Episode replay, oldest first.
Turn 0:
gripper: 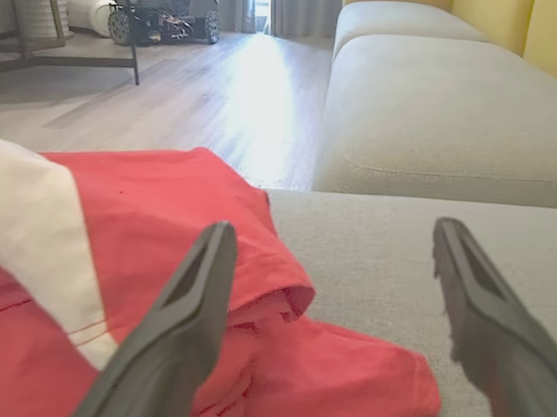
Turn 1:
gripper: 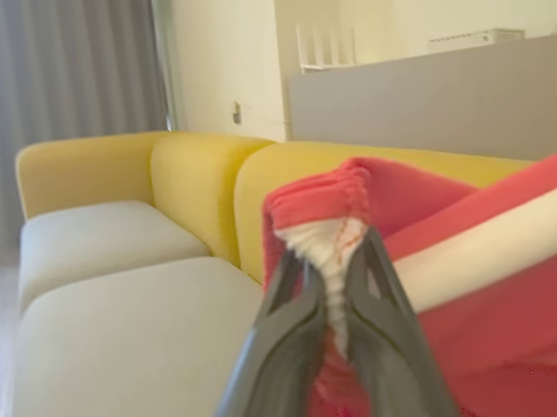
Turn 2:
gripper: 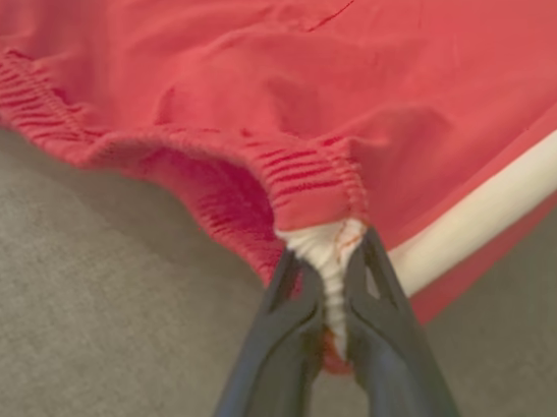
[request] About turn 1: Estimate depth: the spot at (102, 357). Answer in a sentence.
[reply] Seen from the camera, the spot at (102, 357) lies at a depth of 37.8 in.
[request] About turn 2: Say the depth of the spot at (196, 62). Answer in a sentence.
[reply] The camera is separated from the spot at (196, 62) by 7.5 in.
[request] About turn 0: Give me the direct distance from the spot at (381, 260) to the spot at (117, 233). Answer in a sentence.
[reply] A string stretched from the spot at (381, 260) to the spot at (117, 233) would measure 9.1 in.
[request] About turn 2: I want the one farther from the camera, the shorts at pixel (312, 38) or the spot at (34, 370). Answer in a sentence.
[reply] Of the pair the shorts at pixel (312, 38) and the spot at (34, 370), the one farther out is the shorts at pixel (312, 38).
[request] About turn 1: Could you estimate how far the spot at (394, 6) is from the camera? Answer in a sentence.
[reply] The depth of the spot at (394, 6) is 63.0 in.
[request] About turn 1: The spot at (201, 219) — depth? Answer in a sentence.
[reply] The spot at (201, 219) lies at roughly 73.3 in from the camera.
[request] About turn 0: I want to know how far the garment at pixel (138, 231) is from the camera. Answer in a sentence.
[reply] From where the picture was taken, the garment at pixel (138, 231) is about 8.4 in away.
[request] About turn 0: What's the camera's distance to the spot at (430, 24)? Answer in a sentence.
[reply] The distance between the lens and the spot at (430, 24) is 71.9 in.
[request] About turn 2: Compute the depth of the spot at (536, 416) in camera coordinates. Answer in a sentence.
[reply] From the lens, the spot at (536, 416) is about 6.1 in away.
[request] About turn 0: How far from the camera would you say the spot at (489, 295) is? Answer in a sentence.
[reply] In camera coordinates, the spot at (489, 295) has a depth of 3.1 in.
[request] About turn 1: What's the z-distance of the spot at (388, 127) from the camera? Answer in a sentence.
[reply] The spot at (388, 127) sits 51.9 in from the camera.
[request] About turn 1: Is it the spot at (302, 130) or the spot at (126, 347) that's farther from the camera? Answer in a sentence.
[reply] Checking the spot at (302, 130) against the spot at (126, 347), the farther from the camera turns out to be the spot at (302, 130).
